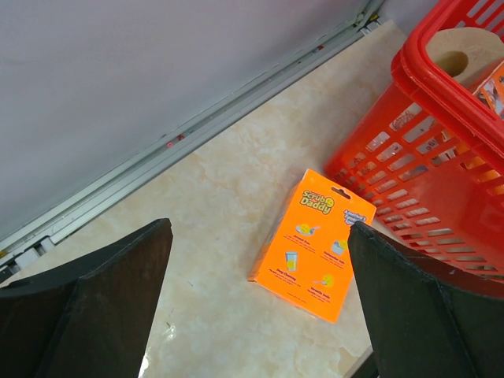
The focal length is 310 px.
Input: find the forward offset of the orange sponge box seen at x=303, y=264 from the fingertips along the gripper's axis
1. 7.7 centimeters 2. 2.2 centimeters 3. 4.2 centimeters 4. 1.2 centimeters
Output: 1
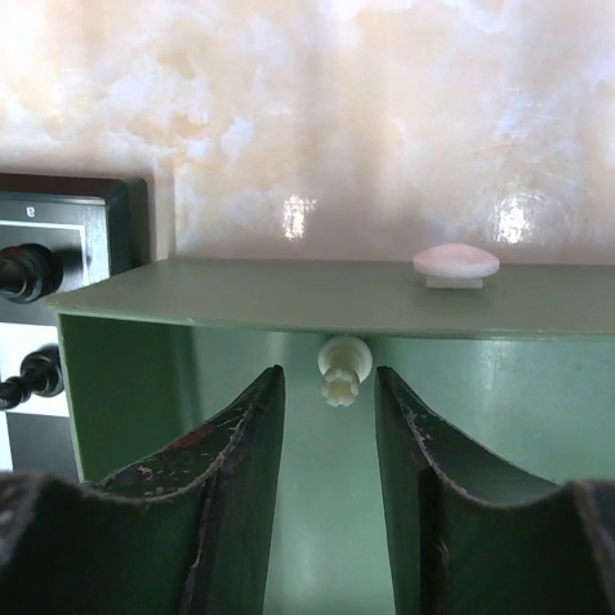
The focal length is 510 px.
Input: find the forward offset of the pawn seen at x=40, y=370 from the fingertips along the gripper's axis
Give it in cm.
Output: 0.6 centimeters
